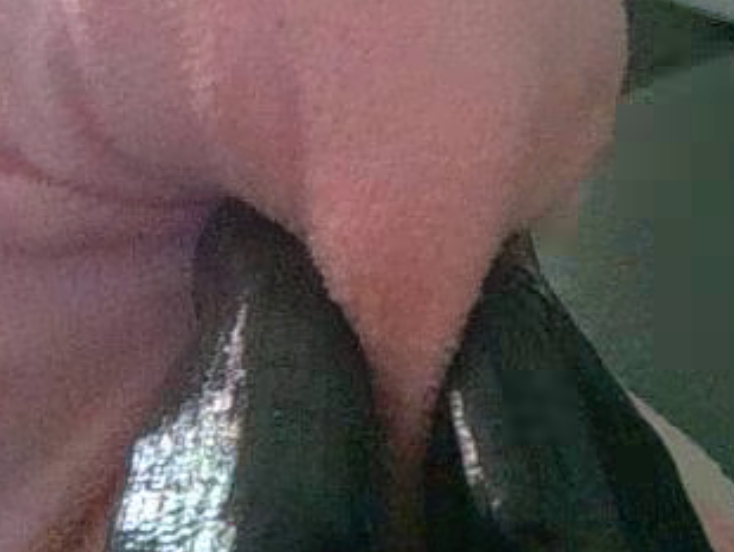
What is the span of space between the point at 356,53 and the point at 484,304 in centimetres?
2.1

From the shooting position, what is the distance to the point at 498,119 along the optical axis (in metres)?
0.072

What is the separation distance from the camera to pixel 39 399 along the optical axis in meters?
0.094

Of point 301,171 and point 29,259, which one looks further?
point 29,259

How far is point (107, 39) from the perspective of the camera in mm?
81

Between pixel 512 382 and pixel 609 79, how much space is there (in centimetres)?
4.0

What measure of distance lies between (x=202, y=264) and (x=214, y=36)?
19mm

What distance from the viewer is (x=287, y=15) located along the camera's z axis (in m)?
0.073

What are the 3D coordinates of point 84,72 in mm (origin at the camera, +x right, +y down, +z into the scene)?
(-26, -19, 84)

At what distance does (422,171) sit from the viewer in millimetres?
69

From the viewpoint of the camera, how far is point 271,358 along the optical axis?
2.48 inches

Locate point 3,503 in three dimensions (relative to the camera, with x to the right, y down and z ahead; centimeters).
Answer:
(-3.5, 2.2, 9.0)

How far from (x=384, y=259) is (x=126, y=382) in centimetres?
3.8

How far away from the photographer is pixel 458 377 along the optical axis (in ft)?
0.214

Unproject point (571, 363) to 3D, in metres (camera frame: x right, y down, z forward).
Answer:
(0.014, 0.006, 0.066)

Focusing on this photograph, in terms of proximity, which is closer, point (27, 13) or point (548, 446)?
point (548, 446)

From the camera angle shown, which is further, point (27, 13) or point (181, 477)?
point (27, 13)

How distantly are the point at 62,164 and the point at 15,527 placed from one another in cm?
3.5

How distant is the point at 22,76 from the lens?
3.57 inches

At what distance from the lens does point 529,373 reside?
6.4cm
